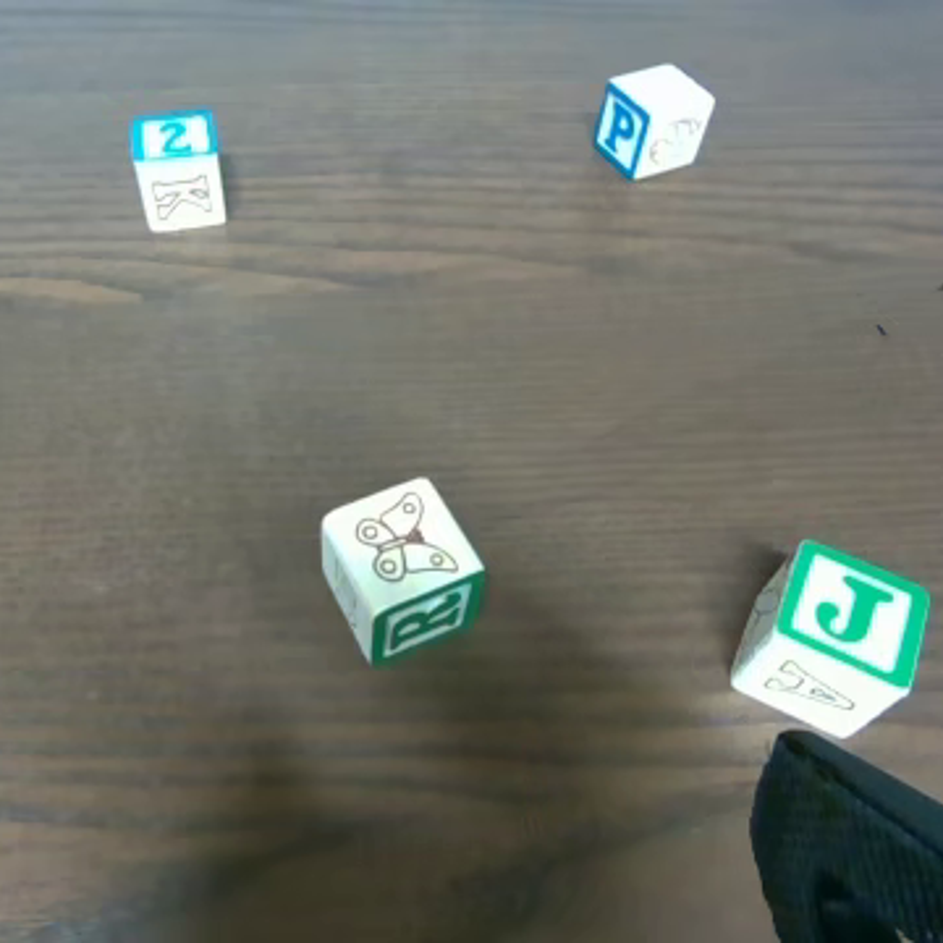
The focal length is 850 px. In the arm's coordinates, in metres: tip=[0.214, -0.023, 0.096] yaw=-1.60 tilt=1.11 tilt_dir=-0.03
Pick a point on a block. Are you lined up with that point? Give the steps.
Block: at (402, 564)
Where the gripper would land if lowered vertically: (349, 938)
Gap right in the image ≈ 0.011 m
Gap up in the image ≈ 0.073 m
Image right, in the arm's axes = (cos(yaw), sin(yaw)) = (cos(-1.60), sin(-1.60)) = (-0.029, -1.000)
Image up, in the arm's axes = (-sin(yaw), cos(yaw)) = (1.000, -0.029)
Move = gap right × image right + gap up × image up = 0.011 × (-0.029, -1.000) + 0.073 × (1.000, -0.029) = (0.073, -0.013) m
Target = tip + move = (0.214, -0.023) + (0.073, -0.013) = (0.287, -0.036) m
Distance to move = √(0.073² + (-0.013)²) = 0.074 m
Lined up (within 0.02 m)? 0.074 ≥ 0.02, so no
